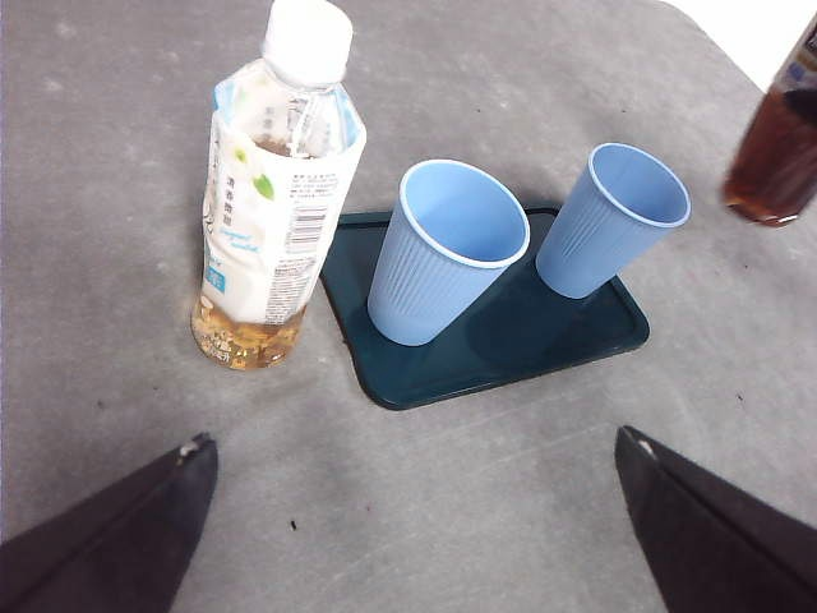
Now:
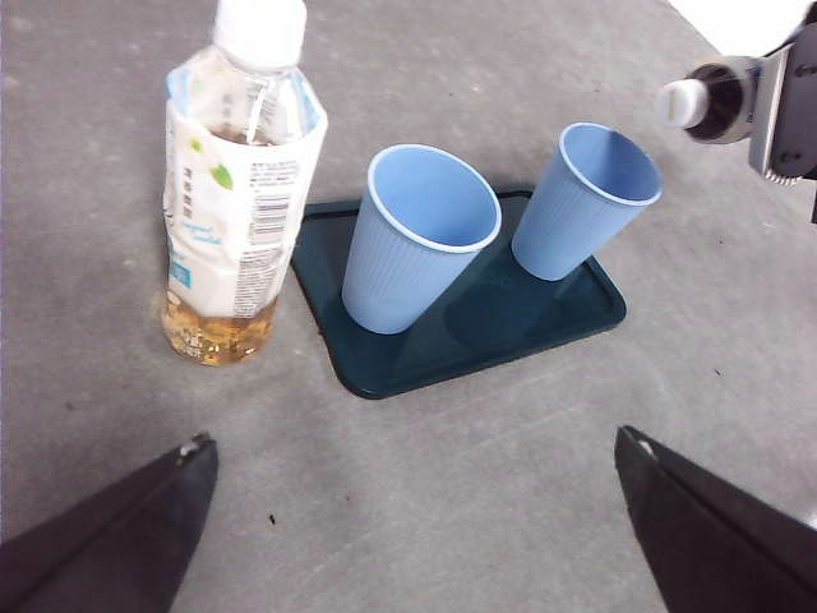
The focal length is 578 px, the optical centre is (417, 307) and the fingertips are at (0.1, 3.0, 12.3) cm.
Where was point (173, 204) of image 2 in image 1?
[214, 212]
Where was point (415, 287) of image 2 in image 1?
[441, 301]
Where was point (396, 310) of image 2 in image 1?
[420, 323]
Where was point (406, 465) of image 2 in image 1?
[426, 477]
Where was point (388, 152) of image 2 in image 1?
[421, 166]
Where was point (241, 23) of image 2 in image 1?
[290, 39]
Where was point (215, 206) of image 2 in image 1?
[254, 215]
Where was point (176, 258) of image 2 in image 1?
[213, 264]
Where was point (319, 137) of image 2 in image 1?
[358, 151]
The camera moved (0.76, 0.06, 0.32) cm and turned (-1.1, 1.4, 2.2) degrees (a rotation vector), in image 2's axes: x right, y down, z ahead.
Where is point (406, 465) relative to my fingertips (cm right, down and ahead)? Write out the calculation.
In image 1: (426, 477)
Lens distortion: small
Without the rotation = (426, 477) rotated by (1.1, -1.4, -2.2) degrees = (418, 465)
Disparity in x = 418 - 406 = 12 px
Pixels from centre = 418 - 417 = 1 px
Depth = (focal length × move right - pixels from centre × move ahead) / disparity = (578 × 0.76 - 1 × 0.32) / 12 = (439.28 - 0.32) / 12 = 438.96 / 12 = 36.6 cm
Right of the camera = (x - centre x) × depth / focal length = (406 - 417) × 36.6 / 578 = -0.7 cm
Down from the camera = (y - centre y) × depth / focal length = (465 - 307) × 36.6 / 578 = 10.0 cm
From the fingertips = (right, down, depth) - fingertips = (-0.7, 10.0, 36.6) - (0.1, 3.0, 12.3) = (-0.8, 7.0, 24.3) cm
Between the fingers? no
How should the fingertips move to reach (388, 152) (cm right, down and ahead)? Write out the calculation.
In image 1: (421, 166)
Lens distortion: small
Without the rotation = (421, 166) rotated by (1.1, -1.4, -2.2) degrees = (401, 154)
Disparity in x = 401 - 388 = 13 px
Pixels from centre = 401 - 417 = -16 px
Depth = (focal length × move right - pixels from centre × move ahead) / disparity = (578 × 0.76 - (-16) × 0.32) / 13 = (439.28 - (-5.12)) / 13 = 444.4 / 13 = 34.2 cm
Right of the camera = (x - centre x) × depth / focal length = (388 - 417) × 34.2 / 578 = -1.7 cm
Down from the camera = (y - centre y) × depth / focal length = (152 - 307) × 34.2 / 578 = -9.2 cm
From the fingertips = (right, down, depth) - fingertips = (-1.7, -9.2, 34.2) - (0.1, 3.0, 12.3) = (-1.8, -12.2, 21.9) cm
Between the fingers? no
